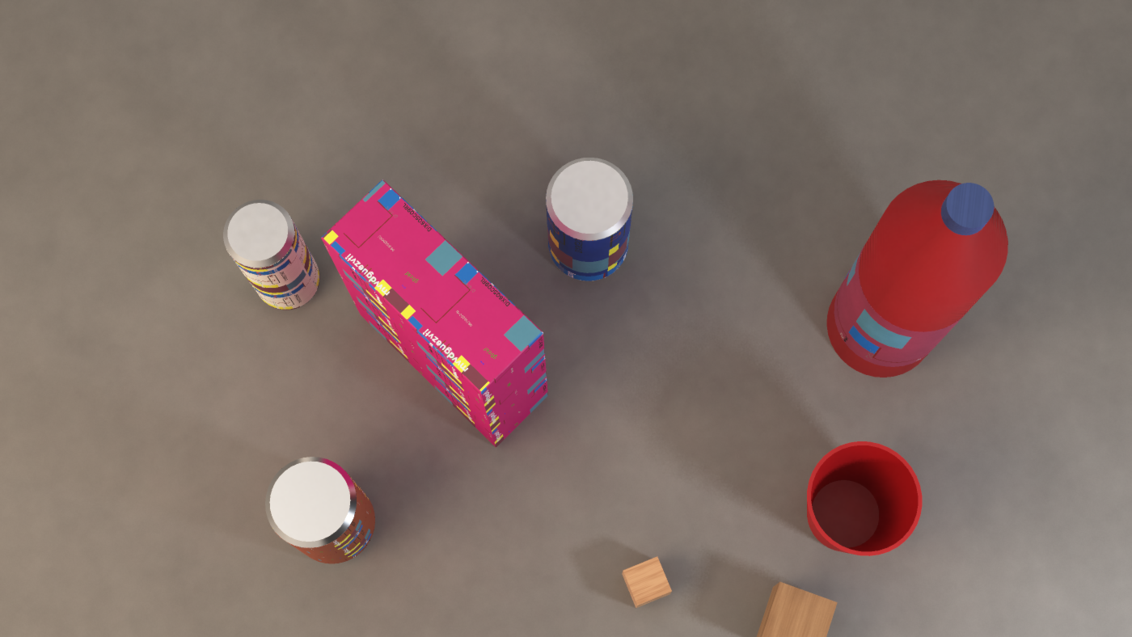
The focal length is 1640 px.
Prompt: Tell me the distance from the viewpoint to the can @ 272,254. (in m)
Response: In camera coordinates, the can @ 272,254 has a depth of 1.21 m.

Prompt: How far apart are the bottle @ 917,276 and the box @ 440,312 in real space, point to point? (in m)
Response: The distance separating the bottle @ 917,276 and the box @ 440,312 is roughly 0.32 m.

Prompt: how far between the can @ 272,254 and the point at 1096,28
(in m)
Response: As the crow flies, the can @ 272,254 to the point at 1096,28 is 0.72 m.

Prompt: Please determine whether the bottle @ 917,276 is closer to the camera than the point at 868,634. Answer yes or no.
Response: yes

Prompt: Find how much deeper the point at 50,53 is than the box @ 440,312 in this image. (in m)
Response: The point at 50,53 is farther from the camera than the box @ 440,312 by 0.28 m.

Prompt: At what distance from the camera does the point at 483,116 appear? (in m)
Response: The image puts the point at 483,116 at a depth of 1.38 m.

